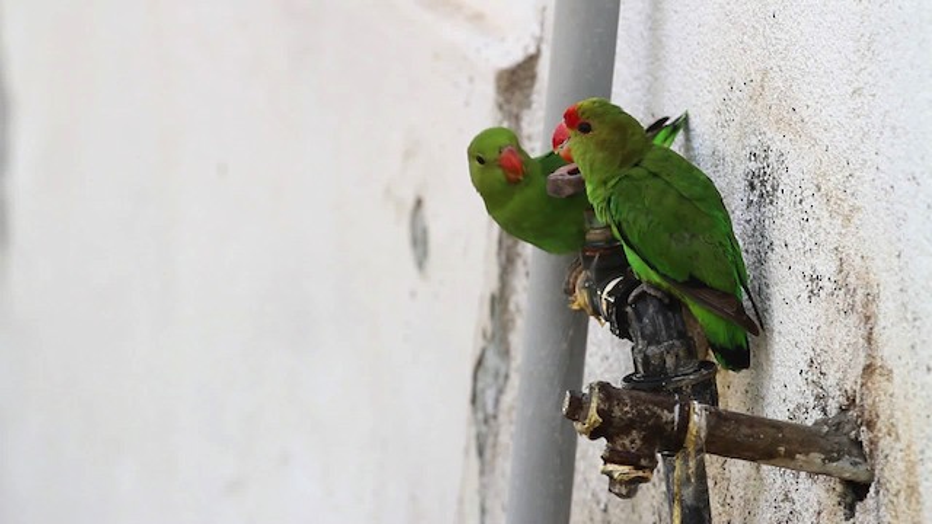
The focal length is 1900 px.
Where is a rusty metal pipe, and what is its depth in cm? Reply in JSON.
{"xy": [712, 433], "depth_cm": 95.8}
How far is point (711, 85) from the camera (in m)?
1.174
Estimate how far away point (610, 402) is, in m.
0.945
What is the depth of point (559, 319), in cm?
131.5
